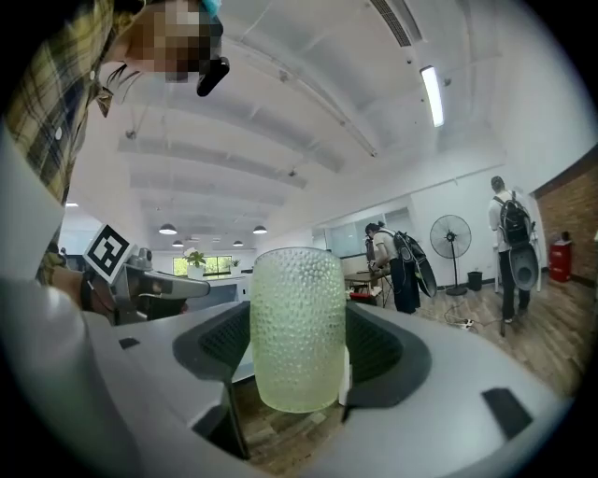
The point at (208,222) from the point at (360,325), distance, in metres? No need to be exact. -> 6.5 m
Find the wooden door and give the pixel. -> This image doesn't seem to have a wooden door in it.
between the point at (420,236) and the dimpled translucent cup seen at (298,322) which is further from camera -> The point at (420,236)
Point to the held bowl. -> The camera can't see the held bowl from here.
